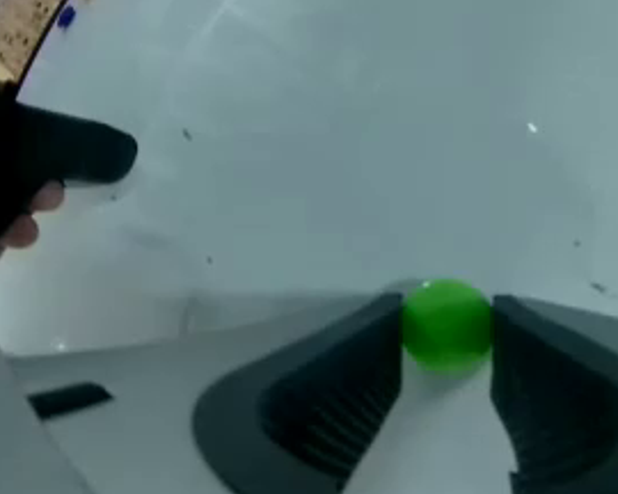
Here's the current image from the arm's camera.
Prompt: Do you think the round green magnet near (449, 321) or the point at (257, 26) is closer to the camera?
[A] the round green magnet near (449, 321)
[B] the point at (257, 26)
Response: A

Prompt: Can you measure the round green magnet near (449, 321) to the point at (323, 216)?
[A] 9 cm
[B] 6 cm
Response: B

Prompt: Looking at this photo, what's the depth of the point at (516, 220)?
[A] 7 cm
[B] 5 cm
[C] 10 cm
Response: C

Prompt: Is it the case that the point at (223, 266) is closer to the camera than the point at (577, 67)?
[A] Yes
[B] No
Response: B

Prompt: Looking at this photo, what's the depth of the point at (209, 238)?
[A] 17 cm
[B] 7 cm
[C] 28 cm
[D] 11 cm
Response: A

